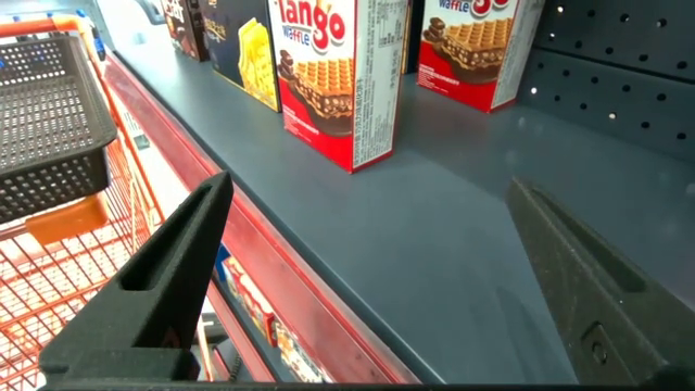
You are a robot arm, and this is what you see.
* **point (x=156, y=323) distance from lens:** 3 inches
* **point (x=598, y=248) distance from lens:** 4 inches
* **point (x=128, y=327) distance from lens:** 3 inches
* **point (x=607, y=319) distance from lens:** 3 inches
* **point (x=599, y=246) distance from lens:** 4 inches
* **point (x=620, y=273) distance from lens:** 3 inches
